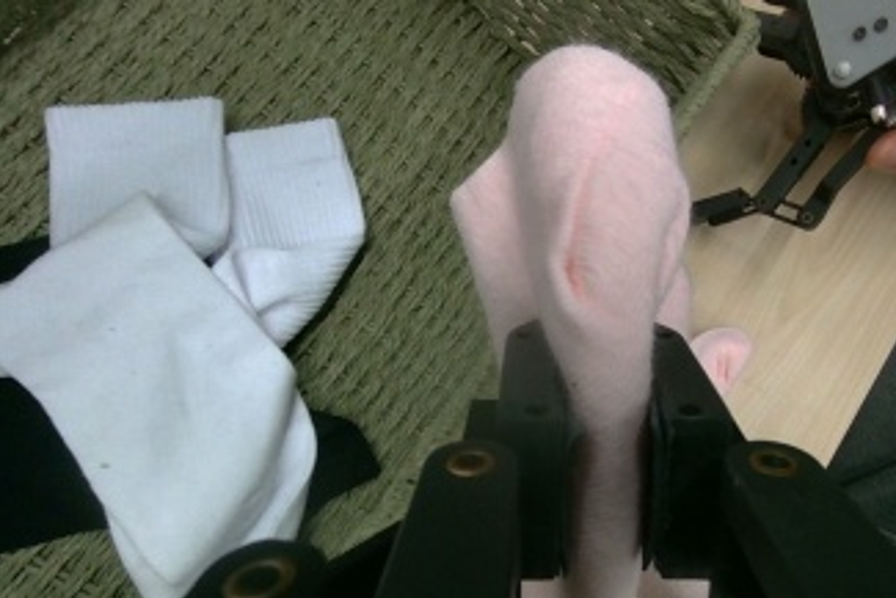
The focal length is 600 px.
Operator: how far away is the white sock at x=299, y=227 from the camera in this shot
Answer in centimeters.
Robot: Roughly 26.8 cm.
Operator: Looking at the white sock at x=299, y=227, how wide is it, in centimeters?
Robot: Roughly 5.5 cm.
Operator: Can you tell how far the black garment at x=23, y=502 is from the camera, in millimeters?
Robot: Roughly 235 mm.
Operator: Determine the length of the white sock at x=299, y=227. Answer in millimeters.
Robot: Roughly 100 mm.
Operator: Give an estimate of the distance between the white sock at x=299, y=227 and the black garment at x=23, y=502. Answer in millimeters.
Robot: Roughly 154 mm.
